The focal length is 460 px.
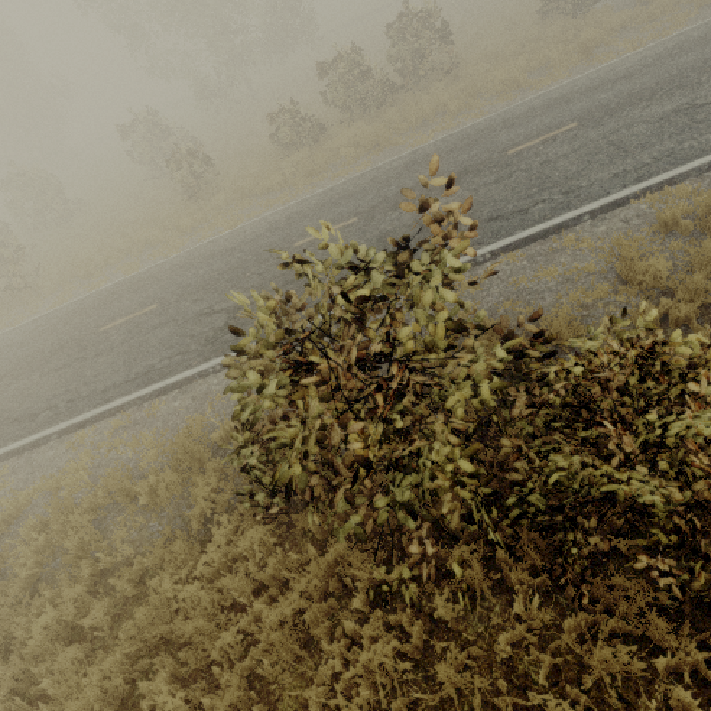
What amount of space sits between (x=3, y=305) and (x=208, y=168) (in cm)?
1014

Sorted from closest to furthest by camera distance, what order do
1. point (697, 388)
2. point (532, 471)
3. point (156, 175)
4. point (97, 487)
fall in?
point (697, 388) → point (532, 471) → point (97, 487) → point (156, 175)

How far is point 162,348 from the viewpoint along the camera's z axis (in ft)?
35.1

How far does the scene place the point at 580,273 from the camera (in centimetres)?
773

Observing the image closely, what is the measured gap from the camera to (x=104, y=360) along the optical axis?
11.3 m

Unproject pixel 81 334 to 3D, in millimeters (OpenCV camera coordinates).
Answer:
(-7648, -566, 12995)

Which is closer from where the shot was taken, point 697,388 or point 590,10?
point 697,388

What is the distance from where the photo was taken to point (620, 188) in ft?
29.3

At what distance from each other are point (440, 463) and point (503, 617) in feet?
6.82

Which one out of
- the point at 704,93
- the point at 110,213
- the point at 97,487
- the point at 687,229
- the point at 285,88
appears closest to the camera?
the point at 687,229

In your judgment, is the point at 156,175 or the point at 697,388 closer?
the point at 697,388

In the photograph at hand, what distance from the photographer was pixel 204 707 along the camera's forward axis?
185 inches

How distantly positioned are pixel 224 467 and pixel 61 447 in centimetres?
453

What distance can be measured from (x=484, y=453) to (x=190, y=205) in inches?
684

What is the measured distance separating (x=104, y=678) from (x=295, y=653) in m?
2.38

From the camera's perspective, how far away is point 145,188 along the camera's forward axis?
26065 millimetres

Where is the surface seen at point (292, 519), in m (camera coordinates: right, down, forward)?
(-0.85, 2.22, 6.18)

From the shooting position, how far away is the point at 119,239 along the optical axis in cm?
1902

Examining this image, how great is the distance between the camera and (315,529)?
592cm

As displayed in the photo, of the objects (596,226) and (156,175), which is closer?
(596,226)
